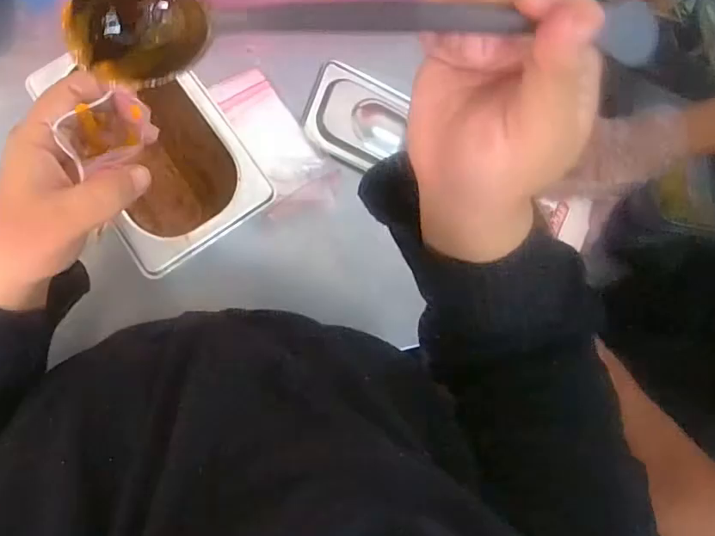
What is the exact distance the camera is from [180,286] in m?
0.566

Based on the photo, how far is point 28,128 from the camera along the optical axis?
0.644ft

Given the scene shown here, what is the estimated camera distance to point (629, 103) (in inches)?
21.77

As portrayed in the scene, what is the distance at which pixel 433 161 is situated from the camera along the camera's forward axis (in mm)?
213

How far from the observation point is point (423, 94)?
216mm

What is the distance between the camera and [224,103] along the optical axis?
0.487m
